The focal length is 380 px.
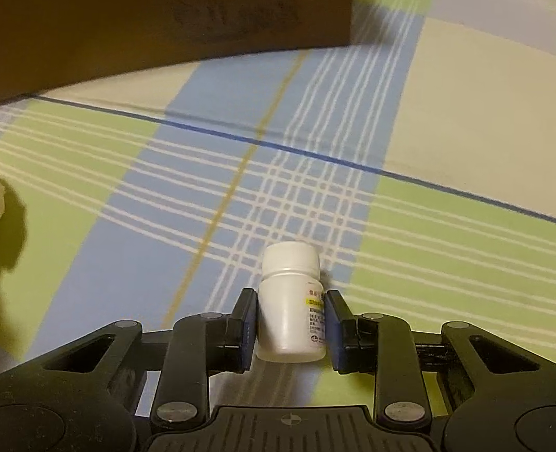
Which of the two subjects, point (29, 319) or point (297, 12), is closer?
point (29, 319)

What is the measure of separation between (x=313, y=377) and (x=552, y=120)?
238mm

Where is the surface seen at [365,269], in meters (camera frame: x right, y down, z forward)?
(0.043, 0.022, 0.189)

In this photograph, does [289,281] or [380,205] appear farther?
[380,205]

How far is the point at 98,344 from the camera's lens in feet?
0.273

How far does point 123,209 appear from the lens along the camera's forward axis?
0.217 metres

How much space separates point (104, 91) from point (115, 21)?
0.193 feet

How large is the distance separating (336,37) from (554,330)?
0.787 ft

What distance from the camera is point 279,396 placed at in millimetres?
163

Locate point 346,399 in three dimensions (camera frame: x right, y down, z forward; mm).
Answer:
(30, 78, 160)

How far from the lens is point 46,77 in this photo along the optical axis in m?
0.266

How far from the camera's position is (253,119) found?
240mm

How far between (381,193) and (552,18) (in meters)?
0.304

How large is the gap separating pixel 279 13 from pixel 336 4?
40 millimetres

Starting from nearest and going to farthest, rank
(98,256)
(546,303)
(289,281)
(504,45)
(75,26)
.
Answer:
(289,281) → (546,303) → (98,256) → (75,26) → (504,45)

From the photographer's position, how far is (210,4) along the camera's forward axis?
0.228 meters

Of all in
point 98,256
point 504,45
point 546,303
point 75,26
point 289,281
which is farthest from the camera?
point 504,45

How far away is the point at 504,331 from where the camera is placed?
0.166 meters

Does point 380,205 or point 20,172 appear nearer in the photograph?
point 380,205

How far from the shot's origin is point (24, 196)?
22.9cm

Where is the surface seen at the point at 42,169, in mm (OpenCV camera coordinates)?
(-168, -38, 239)

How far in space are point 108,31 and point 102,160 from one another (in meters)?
0.097

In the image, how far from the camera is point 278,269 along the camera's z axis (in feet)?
0.464
